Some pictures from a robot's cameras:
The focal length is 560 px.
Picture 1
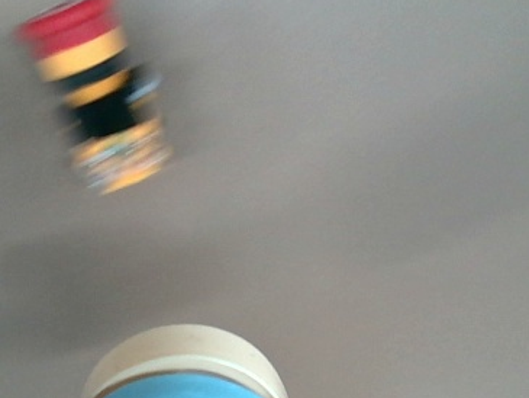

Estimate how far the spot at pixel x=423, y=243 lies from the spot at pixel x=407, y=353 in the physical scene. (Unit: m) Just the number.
0.074
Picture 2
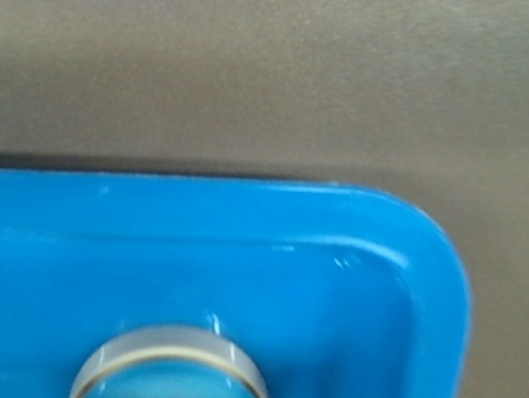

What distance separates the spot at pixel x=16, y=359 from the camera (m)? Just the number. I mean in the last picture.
0.162
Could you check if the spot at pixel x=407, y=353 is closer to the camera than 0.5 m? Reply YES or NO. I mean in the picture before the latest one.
YES
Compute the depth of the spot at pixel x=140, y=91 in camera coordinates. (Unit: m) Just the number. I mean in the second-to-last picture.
0.238
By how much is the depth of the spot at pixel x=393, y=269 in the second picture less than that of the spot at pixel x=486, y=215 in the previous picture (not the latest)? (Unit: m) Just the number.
0.179
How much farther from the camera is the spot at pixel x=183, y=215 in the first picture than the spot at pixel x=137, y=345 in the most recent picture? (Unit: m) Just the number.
0.129
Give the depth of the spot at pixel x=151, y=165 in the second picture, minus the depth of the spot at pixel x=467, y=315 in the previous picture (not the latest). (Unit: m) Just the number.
-0.186
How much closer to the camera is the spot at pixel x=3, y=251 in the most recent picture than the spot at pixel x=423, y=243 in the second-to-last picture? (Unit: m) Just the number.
0.163
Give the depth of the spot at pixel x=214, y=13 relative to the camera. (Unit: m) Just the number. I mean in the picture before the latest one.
0.255
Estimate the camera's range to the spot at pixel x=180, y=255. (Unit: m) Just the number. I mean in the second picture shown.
0.161
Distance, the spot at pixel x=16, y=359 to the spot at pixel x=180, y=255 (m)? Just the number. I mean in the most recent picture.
0.061
